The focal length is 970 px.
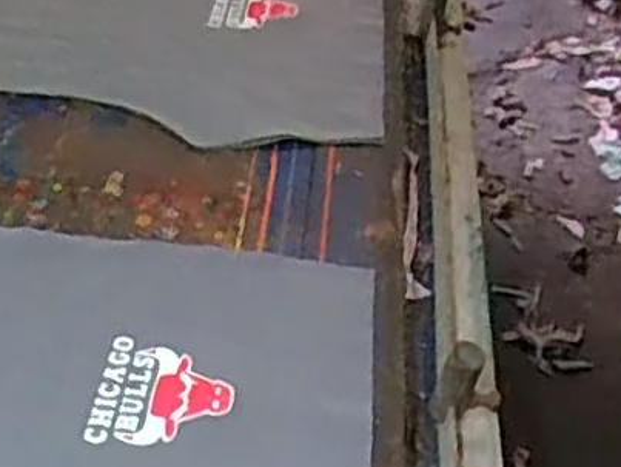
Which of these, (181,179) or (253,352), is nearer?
(253,352)

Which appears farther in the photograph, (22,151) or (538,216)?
(538,216)

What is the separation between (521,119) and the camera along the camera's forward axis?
7.703 feet

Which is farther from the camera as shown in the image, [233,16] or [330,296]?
[233,16]

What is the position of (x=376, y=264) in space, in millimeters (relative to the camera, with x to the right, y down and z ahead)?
(48, 22, 711)

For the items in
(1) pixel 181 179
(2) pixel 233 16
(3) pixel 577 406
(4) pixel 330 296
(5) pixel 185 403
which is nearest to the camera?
(5) pixel 185 403

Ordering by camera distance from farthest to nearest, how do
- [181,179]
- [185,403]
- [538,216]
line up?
[538,216], [181,179], [185,403]

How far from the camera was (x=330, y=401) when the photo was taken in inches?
23.92

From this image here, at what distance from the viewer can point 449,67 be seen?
959 millimetres

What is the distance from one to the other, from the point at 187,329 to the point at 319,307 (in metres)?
0.092

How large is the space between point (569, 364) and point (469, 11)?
1.204 metres

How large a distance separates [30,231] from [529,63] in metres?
2.013

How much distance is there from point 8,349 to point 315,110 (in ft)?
1.117

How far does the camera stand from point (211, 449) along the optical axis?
58.3cm

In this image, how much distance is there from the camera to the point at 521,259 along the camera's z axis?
199.0 cm

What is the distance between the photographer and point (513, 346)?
1835 millimetres

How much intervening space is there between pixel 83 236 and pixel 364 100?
11.33 inches

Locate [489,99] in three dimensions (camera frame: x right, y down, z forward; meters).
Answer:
(0.446, -0.335, 2.413)

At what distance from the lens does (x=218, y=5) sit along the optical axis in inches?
37.54

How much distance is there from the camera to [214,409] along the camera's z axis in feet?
1.967

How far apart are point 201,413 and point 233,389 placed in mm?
26

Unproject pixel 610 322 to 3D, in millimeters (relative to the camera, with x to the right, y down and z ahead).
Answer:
(575, 170, 1876)

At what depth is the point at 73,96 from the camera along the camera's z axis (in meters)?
0.832
